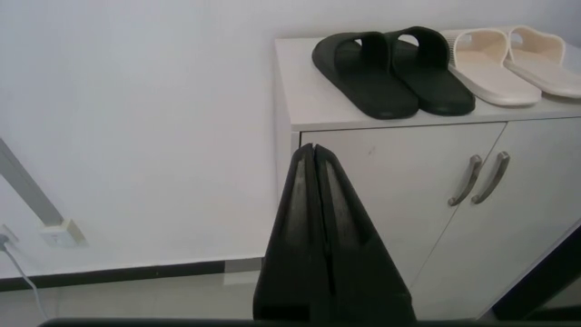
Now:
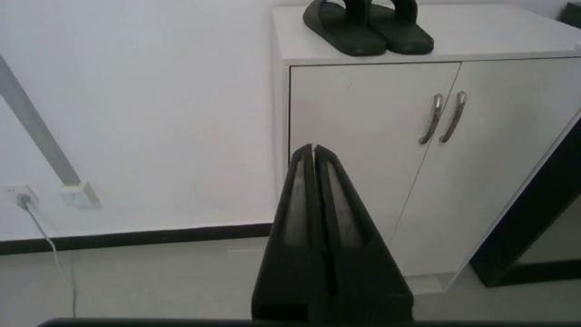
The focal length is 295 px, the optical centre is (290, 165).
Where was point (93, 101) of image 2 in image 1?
[73, 138]
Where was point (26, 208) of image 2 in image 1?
[4, 248]
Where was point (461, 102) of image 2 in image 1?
[503, 162]
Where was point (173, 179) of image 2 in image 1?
[165, 216]
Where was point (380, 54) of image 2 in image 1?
[411, 116]
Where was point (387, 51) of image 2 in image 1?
[419, 111]
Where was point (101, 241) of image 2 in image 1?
[87, 278]
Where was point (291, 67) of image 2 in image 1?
[302, 133]
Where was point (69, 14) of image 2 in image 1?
[41, 46]
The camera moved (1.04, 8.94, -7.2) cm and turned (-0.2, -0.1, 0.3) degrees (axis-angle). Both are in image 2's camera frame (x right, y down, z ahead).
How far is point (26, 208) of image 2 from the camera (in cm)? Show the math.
In image 1: (4, 248)
Lens distortion: small
Without the rotation = (4, 248) rotated by (0.2, 0.1, -0.3) degrees = (6, 248)
Parallax in y = 248 − 208 = 40 px
Pixels from centre = 248 − 165 = 83 px
Depth = (focal length × move down − pixels from centre × move ahead) ÷ parallax = (295 × 8.94 − 83 × (-7.2)) ÷ 40 = (2637.3 − (-597.6)) ÷ 40 = 3234.9 ÷ 40 = 80.9 cm
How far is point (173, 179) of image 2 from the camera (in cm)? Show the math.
In image 1: (165, 216)
Lens distortion: small
Without the rotation = (165, 216) rotated by (0.2, 0.1, -0.3) degrees = (166, 216)
Parallax in y = 216 − 179 = 37 px
Pixels from centre = 216 − 165 = 51 px
Depth = (focal length × move down − pixels from centre × move ahead) ÷ parallax = (295 × 8.94 − 51 × (-7.2)) ÷ 37 = (2637.3 − (-367.2)) ÷ 37 = 3004.5 ÷ 37 = 81.2 cm
